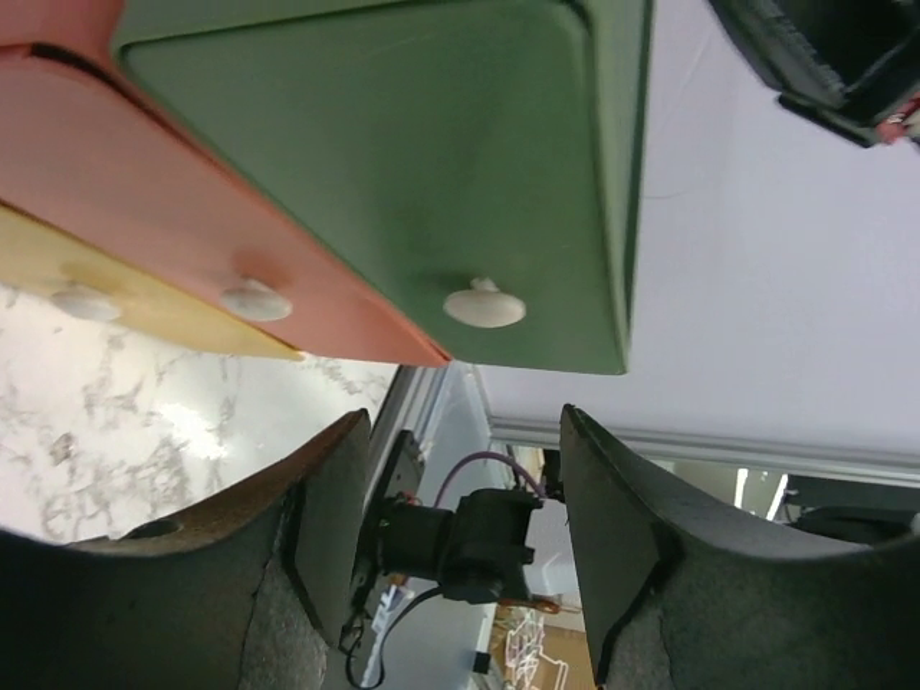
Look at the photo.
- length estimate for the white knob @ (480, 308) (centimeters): 2.1
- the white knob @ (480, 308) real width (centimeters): 1.3
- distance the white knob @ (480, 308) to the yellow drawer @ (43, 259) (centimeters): 13.4
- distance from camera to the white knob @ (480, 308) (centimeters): 14.7
